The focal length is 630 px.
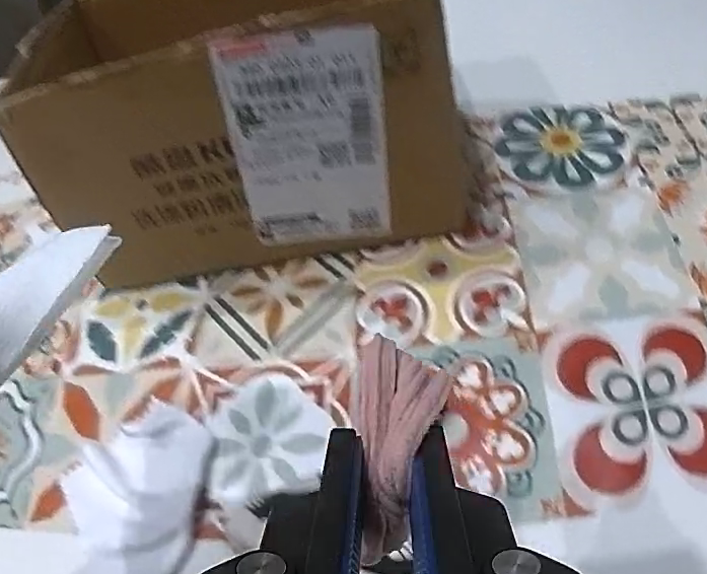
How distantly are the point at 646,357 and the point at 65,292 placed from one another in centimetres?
25.0

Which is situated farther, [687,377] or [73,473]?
[73,473]

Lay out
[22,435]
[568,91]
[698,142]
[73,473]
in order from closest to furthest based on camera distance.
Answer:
[73,473]
[22,435]
[698,142]
[568,91]

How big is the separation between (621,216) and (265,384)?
22.0 cm

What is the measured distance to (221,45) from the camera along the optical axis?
0.832 ft

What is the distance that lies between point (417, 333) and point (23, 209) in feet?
1.198

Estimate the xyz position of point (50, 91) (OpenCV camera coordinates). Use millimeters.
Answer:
(-145, -92, 263)

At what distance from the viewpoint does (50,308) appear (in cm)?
16.1

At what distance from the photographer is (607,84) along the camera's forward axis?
42.3 centimetres

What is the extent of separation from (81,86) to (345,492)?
0.806 ft

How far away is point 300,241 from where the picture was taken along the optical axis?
35.1cm

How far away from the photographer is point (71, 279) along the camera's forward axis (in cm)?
16.7

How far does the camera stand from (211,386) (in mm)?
319

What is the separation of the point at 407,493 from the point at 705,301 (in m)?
0.247

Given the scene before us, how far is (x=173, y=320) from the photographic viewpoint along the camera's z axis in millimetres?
356

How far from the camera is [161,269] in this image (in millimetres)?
364

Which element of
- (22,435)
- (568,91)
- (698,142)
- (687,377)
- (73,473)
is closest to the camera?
(687,377)

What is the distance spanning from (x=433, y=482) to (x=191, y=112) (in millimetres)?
232

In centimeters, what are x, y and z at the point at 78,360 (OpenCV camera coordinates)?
(-16.7, 4.5, 35.3)

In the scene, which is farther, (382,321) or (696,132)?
(696,132)

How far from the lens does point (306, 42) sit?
25.4 cm

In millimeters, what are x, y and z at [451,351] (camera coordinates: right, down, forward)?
(48, 32, 303)

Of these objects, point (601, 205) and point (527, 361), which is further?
point (601, 205)
